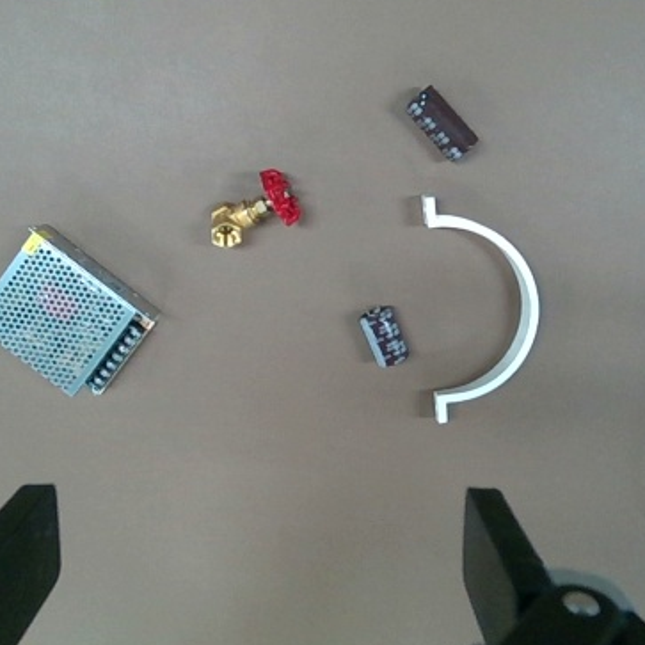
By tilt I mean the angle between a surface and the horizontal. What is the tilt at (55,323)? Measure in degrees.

6

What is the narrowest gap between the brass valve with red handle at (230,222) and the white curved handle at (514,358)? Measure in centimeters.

10.2

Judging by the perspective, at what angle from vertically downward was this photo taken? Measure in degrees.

13

